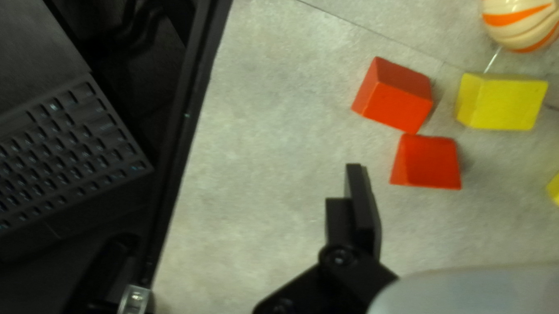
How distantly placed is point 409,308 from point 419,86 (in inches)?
8.67

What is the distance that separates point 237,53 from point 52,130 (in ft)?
1.04

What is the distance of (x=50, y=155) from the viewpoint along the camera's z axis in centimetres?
51.7

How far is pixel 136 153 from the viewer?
506mm

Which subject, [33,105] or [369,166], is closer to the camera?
[369,166]

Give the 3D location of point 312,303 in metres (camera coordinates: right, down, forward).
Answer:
(0.008, 0.034, 0.099)

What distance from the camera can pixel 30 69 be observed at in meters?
0.49

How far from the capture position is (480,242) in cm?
35.0

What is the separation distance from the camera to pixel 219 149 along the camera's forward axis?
0.32 metres

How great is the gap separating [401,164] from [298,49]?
107 mm

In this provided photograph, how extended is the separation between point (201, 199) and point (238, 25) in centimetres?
13.9

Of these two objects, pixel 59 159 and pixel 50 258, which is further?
pixel 50 258

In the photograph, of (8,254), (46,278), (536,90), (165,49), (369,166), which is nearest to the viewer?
(536,90)

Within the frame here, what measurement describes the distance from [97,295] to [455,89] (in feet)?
1.30

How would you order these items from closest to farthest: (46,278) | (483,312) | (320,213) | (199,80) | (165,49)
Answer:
(483,312) < (199,80) < (320,213) < (46,278) < (165,49)

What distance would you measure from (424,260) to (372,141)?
127 mm

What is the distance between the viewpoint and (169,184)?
1.108ft

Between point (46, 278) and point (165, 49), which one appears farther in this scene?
point (165, 49)

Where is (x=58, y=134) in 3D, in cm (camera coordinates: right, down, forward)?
(-25.0, -2.5, 50.5)

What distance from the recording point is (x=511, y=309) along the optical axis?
0.07m

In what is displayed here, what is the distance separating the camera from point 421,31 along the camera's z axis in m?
0.27

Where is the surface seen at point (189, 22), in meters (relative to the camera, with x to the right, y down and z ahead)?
(-0.225, -0.339, 1.108)

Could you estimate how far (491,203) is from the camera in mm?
330
